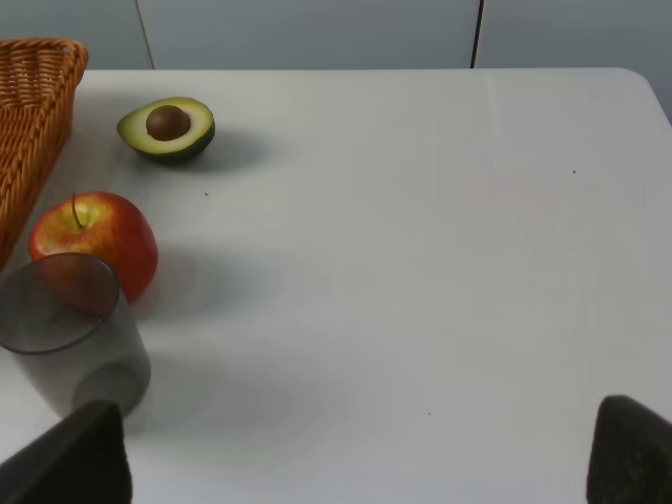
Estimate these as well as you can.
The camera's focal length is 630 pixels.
### the halved avocado, width
a) 73 mm b) 115 mm
a

### what's the real distance the red apple at (x=96, y=237) to the halved avocado at (x=166, y=128)
a) 160 mm b) 271 mm
a

### between the halved avocado and the red apple which is further from camera
a) the halved avocado b) the red apple
a

